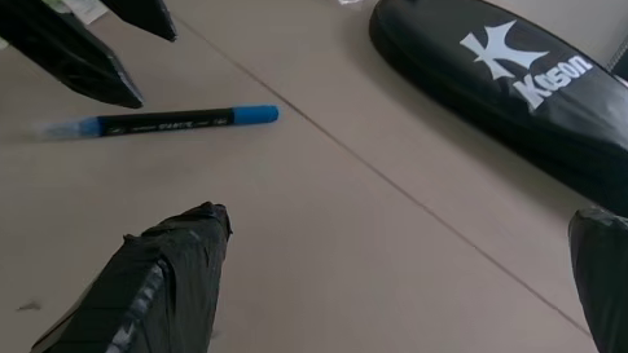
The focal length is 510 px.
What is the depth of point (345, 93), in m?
0.40
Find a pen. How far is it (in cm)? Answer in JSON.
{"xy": [251, 114], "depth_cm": 33.0}
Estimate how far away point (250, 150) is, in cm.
32.2
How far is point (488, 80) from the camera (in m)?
0.39
